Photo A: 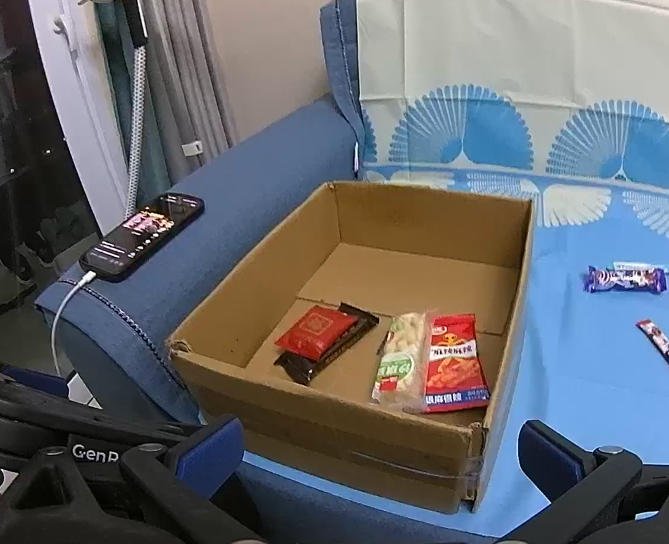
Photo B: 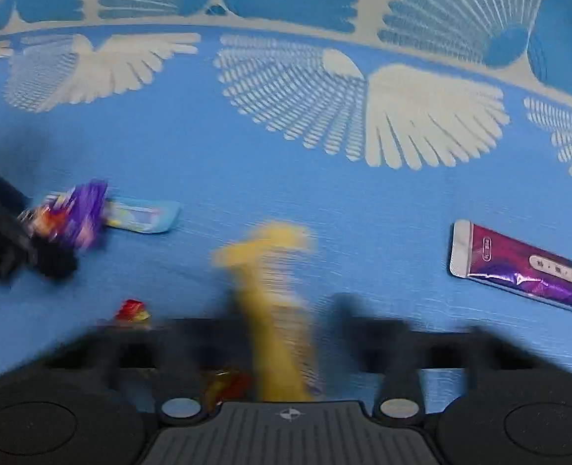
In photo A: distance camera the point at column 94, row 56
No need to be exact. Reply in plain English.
I'd estimate 38 inches.
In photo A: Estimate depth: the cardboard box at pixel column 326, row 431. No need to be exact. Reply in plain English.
Somewhere near 13 inches.
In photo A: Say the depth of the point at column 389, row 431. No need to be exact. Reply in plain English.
Close to 11 inches.
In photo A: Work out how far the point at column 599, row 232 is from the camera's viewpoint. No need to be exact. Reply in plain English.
Its depth is about 25 inches.
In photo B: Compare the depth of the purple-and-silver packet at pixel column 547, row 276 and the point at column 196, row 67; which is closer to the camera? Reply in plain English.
the purple-and-silver packet at pixel column 547, row 276
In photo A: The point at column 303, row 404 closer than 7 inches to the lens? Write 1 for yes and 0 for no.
0
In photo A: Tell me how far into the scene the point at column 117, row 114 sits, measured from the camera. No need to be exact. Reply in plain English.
It's roughly 38 inches from the lens.
